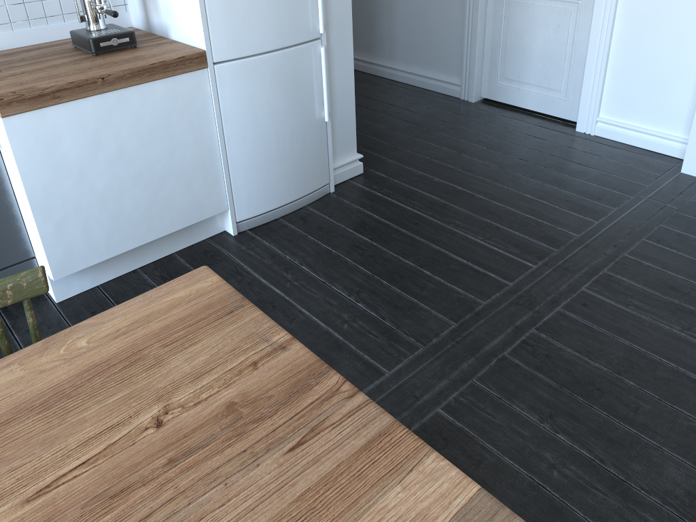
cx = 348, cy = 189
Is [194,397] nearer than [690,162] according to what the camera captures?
Yes

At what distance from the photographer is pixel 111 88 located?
2199 mm

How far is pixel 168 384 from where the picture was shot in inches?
40.2

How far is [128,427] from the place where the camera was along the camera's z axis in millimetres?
942

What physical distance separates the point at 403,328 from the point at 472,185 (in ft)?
3.96

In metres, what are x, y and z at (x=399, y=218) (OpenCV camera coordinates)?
(0.25, 0.14, 2.89)

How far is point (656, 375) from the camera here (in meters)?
1.94

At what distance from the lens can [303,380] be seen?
102cm

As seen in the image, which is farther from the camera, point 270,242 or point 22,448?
point 270,242

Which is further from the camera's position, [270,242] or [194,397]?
[270,242]

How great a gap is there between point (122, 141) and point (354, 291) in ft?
3.53

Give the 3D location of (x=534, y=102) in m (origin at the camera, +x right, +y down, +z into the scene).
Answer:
(1.26, -0.59, 4.03)

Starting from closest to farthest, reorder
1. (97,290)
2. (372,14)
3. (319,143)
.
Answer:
(97,290), (319,143), (372,14)

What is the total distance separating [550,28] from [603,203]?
1.35m

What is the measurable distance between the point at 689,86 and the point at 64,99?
3.05 metres

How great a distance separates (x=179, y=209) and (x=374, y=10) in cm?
285

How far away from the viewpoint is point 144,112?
232cm

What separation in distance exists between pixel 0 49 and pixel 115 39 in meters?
0.54

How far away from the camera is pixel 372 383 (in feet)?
6.42

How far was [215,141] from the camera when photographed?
258 centimetres

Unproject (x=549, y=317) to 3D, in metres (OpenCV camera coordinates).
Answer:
(0.74, 0.47, 2.21)

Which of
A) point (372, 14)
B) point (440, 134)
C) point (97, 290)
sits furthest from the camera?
point (372, 14)

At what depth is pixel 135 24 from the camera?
112 inches
